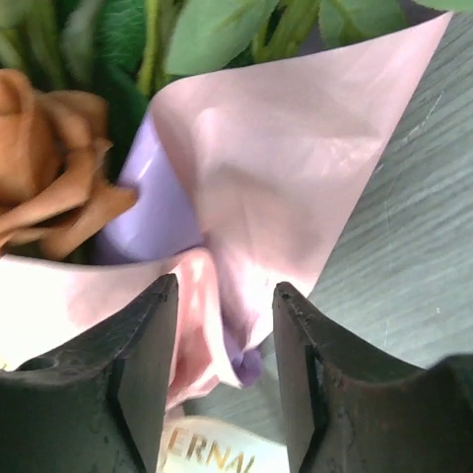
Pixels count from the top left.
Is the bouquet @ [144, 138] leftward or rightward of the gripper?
Left, judging by the image.
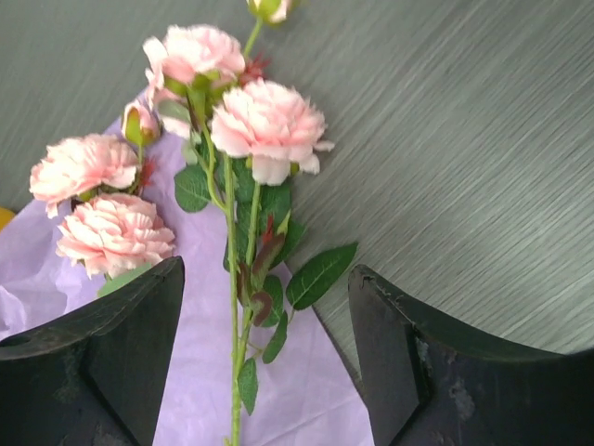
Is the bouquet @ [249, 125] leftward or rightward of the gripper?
Left, judging by the image.
